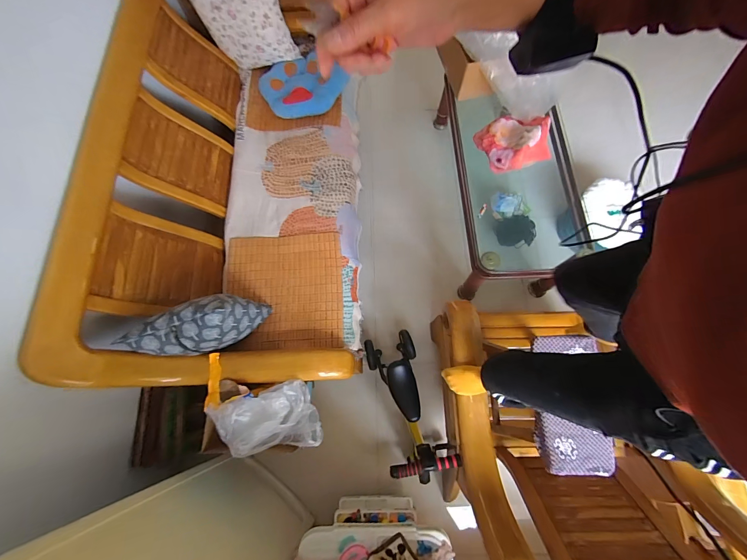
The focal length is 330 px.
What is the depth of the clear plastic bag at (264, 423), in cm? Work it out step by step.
Opposite edges: (221, 439), (316, 409)
Physical size ≈ 32.2 cm
Size in the image = √((316 − 221)² + (439 − 409)²) = 100 px
Depth = focal length × physical size ÷ size in the image = 330 × 32.2 ÷ 100 = 106.3 cm
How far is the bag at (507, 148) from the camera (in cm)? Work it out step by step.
Opposite edges: (474, 143), (548, 143)
Physical size ≈ 31.6 cm
Size in the image = 548 − 474 = 74 px
Depth = focal length × physical size ÷ size in the image = 330 × 31.6 ÷ 74 = 140.9 cm
